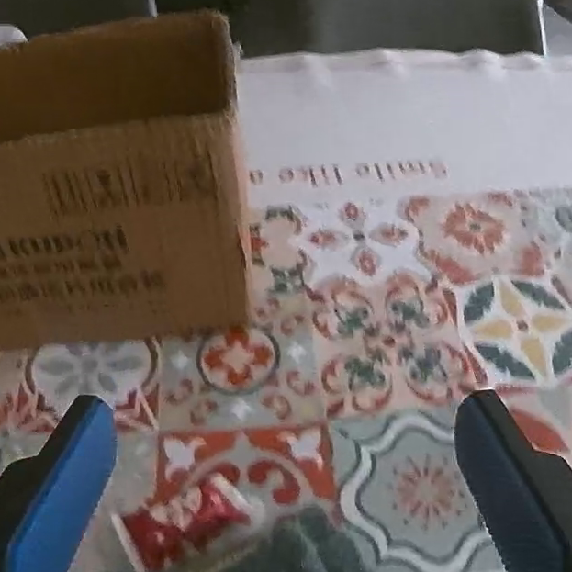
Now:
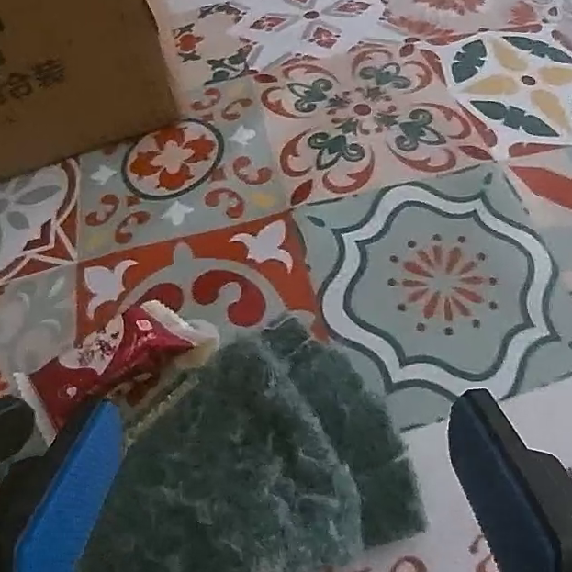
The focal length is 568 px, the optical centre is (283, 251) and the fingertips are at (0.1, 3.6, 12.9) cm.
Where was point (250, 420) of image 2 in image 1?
out of view
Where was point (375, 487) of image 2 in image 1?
out of view
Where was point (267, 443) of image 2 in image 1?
out of view
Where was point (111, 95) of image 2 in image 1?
[197, 302]
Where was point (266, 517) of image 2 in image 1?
out of view
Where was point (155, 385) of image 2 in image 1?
[218, 537]
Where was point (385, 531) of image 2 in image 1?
out of view
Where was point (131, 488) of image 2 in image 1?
out of view
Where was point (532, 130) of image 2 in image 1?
[515, 373]
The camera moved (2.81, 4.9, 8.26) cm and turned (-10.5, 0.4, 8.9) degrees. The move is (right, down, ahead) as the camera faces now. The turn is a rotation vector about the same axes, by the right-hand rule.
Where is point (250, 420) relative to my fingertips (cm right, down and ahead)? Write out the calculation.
Same point in image 1: out of view, so can't triangulate
Depth by eye ≈ 14.6 cm
Right of the camera ≈ -0.9 cm
Down from the camera ≈ 4.5 cm
From the fingertips = (right, down, depth) - fingertips = (-0.9, 4.5, 14.6) - (0.1, 3.6, 12.9) = (-1.0, 0.9, 1.7) cm
Between the fingers? maybe
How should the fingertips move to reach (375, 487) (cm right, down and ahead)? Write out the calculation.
Same point in image 1: out of view, so can't triangulate
Depth by eye ≈ 14.7 cm
Right of the camera ≈ 2.6 cm
Down from the camera ≈ 6.6 cm
From the fingertips = (right, down, depth) - fingertips = (2.6, 6.6, 14.7) - (0.1, 3.6, 12.9) = (2.5, 3.0, 1.8) cm
Between the fingers? no
